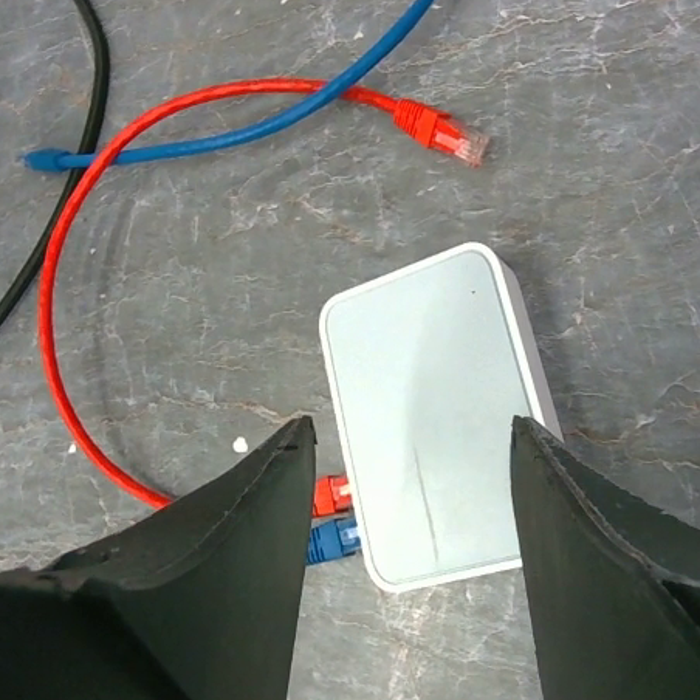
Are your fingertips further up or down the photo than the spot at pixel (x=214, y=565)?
up

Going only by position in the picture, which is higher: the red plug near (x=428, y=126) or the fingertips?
the red plug near (x=428, y=126)

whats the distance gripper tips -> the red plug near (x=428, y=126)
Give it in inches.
5.7

